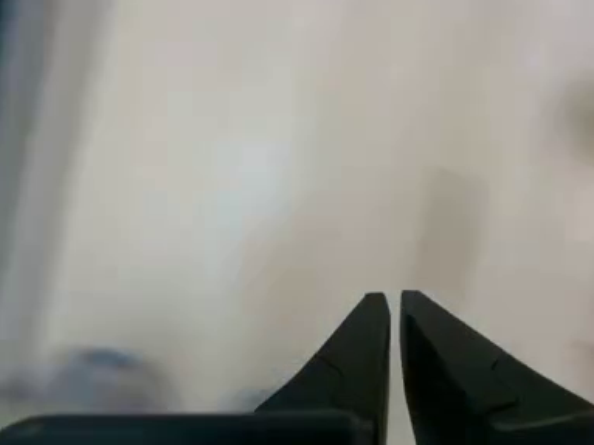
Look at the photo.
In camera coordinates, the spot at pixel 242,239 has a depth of 25.3 cm.
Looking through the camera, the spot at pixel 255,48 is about 25.0 cm away.
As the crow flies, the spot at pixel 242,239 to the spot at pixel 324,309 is 5.4 cm.
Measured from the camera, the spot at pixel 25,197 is 26.0 cm away.
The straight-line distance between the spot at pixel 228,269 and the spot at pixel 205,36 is 11.4 cm.
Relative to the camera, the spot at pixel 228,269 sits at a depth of 25.4 cm.
